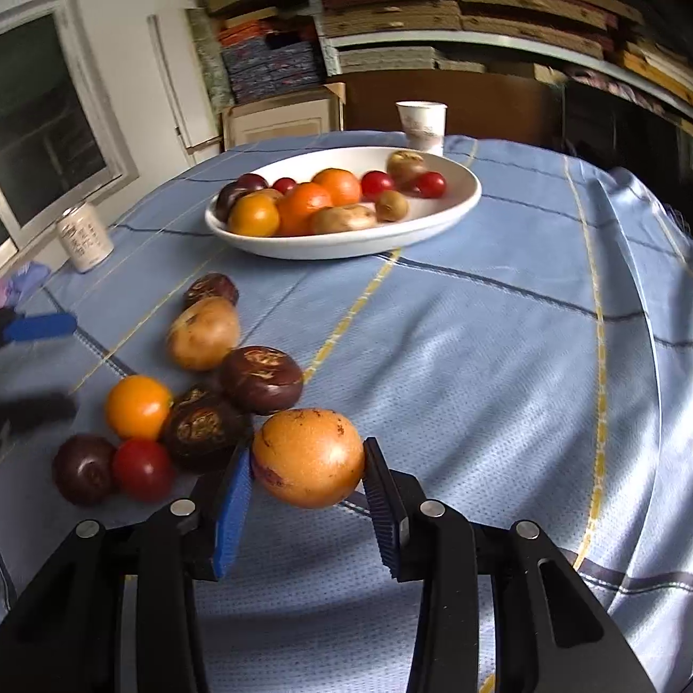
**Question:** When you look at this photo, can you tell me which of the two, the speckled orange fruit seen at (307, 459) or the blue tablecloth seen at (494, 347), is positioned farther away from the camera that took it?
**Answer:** blue tablecloth

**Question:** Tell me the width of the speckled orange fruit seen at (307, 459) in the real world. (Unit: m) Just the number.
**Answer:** 0.039

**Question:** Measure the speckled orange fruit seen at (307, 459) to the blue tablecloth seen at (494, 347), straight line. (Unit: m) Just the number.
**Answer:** 0.125

